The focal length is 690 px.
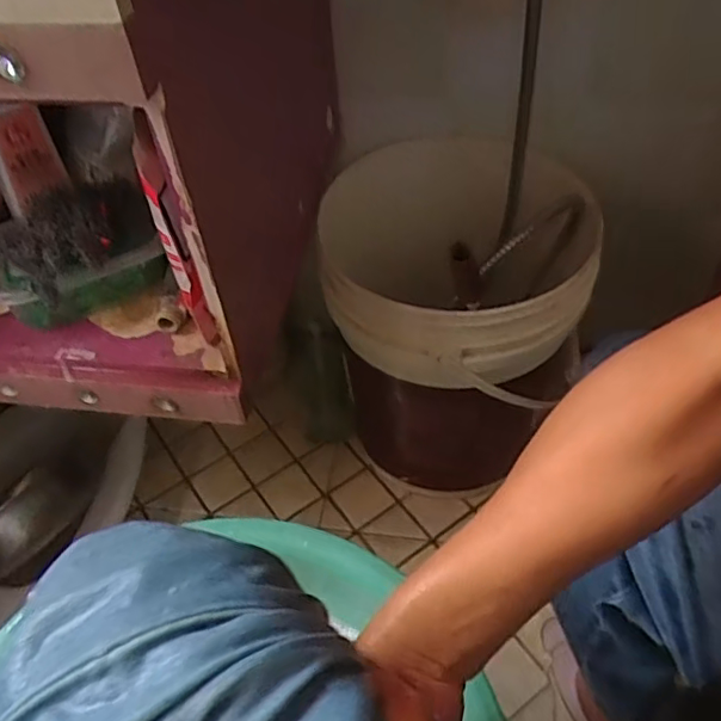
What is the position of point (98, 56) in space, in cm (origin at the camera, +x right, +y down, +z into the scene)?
(-13.2, -15.3, 34.6)

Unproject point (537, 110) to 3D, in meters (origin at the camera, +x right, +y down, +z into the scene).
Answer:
(0.225, -0.317, 0.871)

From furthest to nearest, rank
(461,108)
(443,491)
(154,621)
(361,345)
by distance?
(443,491) → (461,108) → (361,345) → (154,621)

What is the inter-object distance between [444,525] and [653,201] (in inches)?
23.61

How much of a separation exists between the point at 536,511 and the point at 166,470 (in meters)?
0.751

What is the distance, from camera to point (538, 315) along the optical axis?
65.7 centimetres

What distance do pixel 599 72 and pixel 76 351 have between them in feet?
2.259

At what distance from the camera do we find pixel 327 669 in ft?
0.707

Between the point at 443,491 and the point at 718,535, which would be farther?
the point at 443,491

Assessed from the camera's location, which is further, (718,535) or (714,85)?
(714,85)

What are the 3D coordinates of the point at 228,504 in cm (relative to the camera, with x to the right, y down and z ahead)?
(-18.3, 19.9, 95.1)

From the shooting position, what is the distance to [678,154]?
3.262 ft

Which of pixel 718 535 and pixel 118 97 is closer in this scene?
pixel 118 97

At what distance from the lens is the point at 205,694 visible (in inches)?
7.90

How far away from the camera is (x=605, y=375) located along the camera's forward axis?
330mm

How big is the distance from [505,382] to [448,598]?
0.408m

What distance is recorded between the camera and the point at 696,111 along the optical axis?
92.3 cm

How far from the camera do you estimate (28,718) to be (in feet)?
0.703

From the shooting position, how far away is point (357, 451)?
99.6 centimetres

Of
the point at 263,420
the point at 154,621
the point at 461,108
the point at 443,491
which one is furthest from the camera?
the point at 263,420

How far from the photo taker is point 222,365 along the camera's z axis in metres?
0.553

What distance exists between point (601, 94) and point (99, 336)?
2.244 feet

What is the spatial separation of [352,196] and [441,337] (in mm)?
267
